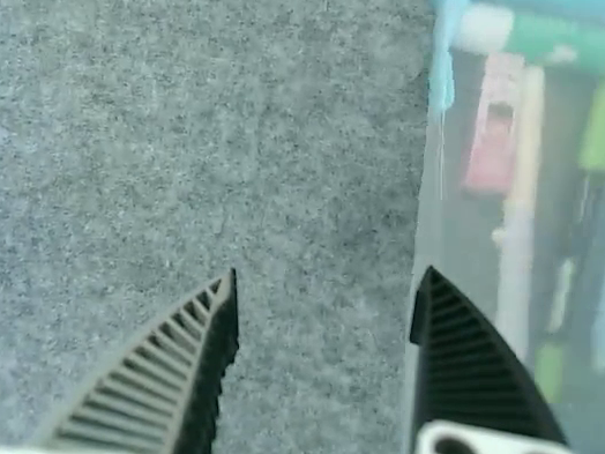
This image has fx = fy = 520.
(1) The surface at (32, 415) — depth, in metres?
Solution: around 0.20 m
(2) what's the real distance the surface at (84, 266) to the surface at (398, 43)
I need it in metres.
Solution: around 0.14 m
(3) What distance is the surface at (84, 266) from the camera at, in metres?
Solution: around 0.19 m
(4) Checking: how far is the surface at (357, 175) from my camera right now, in metres?
Solution: around 0.20 m
(5) Length of the straight line joining the surface at (58, 216) and the surface at (253, 335), in metres?
Solution: around 0.09 m
